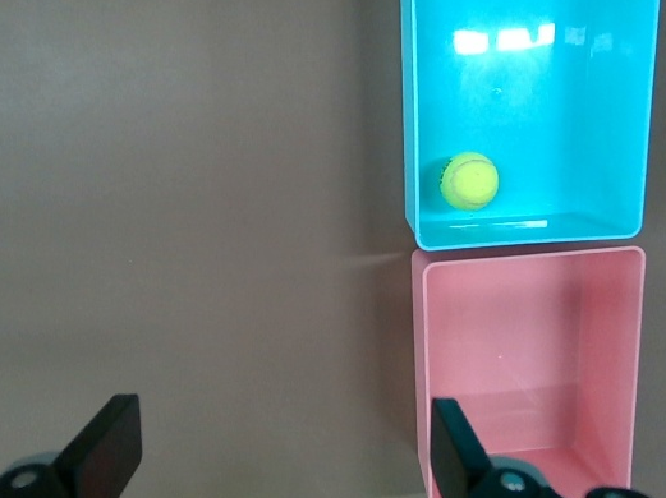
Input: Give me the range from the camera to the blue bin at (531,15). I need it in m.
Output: Approx. 0.569 meters
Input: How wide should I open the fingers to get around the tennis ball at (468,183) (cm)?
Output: Approx. 6.2 centimeters
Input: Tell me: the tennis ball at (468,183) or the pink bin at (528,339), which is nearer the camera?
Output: The tennis ball
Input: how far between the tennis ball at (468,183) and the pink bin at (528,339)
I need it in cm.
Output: Approx. 24.8 centimeters
